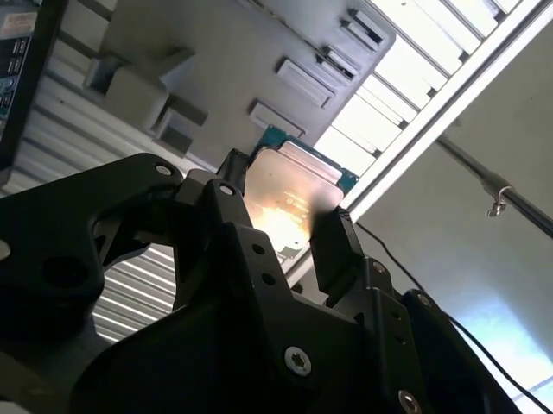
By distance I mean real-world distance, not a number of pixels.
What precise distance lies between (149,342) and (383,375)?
47 millimetres

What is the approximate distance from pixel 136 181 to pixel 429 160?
4.475 feet

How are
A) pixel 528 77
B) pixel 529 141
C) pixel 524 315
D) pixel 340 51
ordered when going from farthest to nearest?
pixel 524 315 → pixel 529 141 → pixel 528 77 → pixel 340 51

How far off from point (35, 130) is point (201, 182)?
0.330 meters

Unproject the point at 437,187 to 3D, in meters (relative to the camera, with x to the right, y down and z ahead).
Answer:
(0.647, -0.075, 1.361)

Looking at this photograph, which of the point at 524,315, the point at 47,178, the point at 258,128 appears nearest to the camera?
the point at 258,128

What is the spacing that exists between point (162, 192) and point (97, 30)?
28.4cm

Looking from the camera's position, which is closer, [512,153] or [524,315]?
[512,153]

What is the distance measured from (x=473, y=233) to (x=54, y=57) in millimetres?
1611

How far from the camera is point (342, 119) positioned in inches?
13.84

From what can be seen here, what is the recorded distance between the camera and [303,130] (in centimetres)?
34.5

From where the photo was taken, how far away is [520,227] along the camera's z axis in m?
1.474

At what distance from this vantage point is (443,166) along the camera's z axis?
1310mm

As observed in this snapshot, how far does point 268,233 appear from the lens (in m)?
0.151

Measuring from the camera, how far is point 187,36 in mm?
302

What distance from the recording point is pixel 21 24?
26.8 cm

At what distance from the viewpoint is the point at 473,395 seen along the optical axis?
8.4 cm

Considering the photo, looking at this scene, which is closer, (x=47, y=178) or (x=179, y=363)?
(x=179, y=363)

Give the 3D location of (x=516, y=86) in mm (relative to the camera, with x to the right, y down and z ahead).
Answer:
(809, -404, 1137)

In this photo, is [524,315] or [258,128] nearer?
[258,128]

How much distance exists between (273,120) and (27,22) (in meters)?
0.217

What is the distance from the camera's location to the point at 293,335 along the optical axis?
0.067 meters

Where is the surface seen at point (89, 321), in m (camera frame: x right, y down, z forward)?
(-0.036, 0.022, 0.065)
